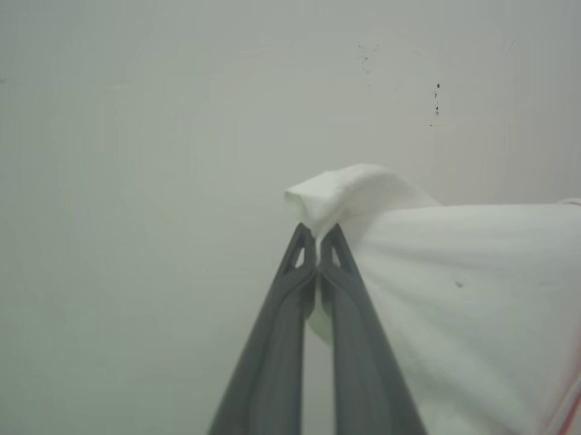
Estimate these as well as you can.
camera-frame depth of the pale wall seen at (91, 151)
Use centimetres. It's 40.4cm away.
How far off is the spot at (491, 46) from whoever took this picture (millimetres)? About 357mm from the camera.
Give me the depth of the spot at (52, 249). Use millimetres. Roughly 455mm.
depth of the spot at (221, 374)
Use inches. Somewhere near 18.7in.
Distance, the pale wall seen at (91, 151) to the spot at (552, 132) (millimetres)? About 581mm apart.
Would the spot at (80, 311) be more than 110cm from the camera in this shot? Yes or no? no
